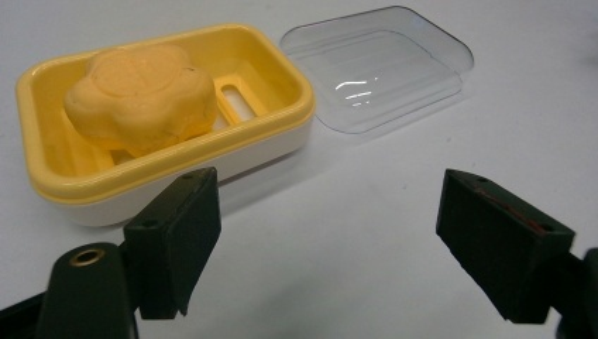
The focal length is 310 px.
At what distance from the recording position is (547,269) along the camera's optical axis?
0.064m

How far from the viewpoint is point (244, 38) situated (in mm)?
192

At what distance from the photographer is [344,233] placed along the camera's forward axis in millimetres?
151

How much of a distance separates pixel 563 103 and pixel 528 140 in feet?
0.213

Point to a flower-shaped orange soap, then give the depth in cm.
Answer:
(140, 96), 13.0 cm

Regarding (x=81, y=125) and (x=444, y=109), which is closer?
(x=81, y=125)

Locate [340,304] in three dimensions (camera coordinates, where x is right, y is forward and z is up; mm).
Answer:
(18, 131, -58)

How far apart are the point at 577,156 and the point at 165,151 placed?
0.815ft

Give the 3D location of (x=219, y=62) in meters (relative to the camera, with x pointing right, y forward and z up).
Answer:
(-0.052, 0.198, 0.069)

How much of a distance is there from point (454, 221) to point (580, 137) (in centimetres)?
19.9

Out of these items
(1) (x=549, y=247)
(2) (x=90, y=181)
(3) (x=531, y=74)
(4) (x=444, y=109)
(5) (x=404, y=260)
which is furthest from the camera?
(3) (x=531, y=74)

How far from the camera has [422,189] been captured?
0.563ft

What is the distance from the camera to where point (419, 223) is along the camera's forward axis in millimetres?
158

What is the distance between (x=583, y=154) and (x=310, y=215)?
0.190 m

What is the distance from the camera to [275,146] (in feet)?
0.509

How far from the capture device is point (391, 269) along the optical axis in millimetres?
142

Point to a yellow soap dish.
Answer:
(296, 112)

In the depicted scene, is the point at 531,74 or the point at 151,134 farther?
the point at 531,74

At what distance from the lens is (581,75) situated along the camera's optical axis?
0.260 m
